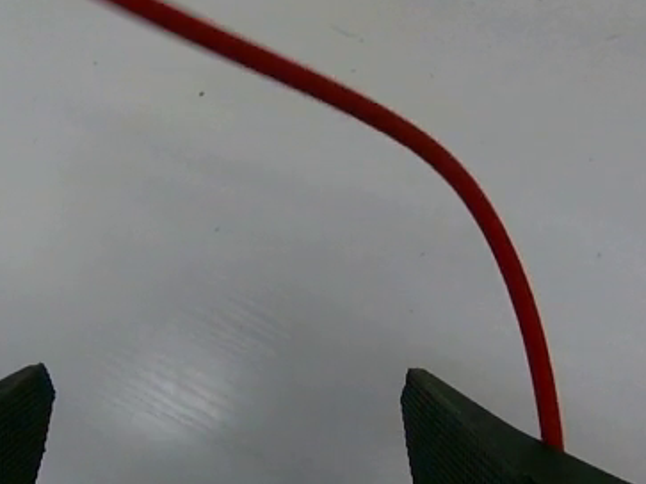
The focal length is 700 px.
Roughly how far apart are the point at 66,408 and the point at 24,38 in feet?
0.815

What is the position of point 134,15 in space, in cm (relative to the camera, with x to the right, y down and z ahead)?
(-11.1, -13.3, 41.0)

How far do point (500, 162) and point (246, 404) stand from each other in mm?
147

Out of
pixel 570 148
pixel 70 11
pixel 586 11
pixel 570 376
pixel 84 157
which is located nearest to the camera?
pixel 570 376

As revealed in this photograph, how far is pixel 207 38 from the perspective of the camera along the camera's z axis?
1.263 ft

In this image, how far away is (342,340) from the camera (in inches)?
11.14

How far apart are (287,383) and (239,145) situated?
12.6 centimetres

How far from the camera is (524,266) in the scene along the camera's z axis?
283 millimetres

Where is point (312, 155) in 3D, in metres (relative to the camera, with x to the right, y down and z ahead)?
(-0.006, -0.040, 0.331)

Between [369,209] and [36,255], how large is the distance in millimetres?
167

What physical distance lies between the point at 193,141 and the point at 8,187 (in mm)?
108

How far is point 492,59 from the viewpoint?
1.100ft

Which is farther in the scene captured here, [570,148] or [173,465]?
[570,148]

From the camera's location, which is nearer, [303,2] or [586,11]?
[586,11]

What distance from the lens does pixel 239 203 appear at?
1.073ft

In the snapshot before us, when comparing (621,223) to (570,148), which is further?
(570,148)

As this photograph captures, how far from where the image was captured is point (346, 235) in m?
0.307

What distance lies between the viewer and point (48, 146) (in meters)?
0.374

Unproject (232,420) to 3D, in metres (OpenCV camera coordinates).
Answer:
(-0.037, 0.072, 0.276)

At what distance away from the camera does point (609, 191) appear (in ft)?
0.953

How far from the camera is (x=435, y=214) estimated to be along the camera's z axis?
0.991ft

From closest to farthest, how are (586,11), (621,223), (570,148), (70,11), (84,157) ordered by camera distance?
1. (621,223)
2. (570,148)
3. (586,11)
4. (84,157)
5. (70,11)

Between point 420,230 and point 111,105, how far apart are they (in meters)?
0.188
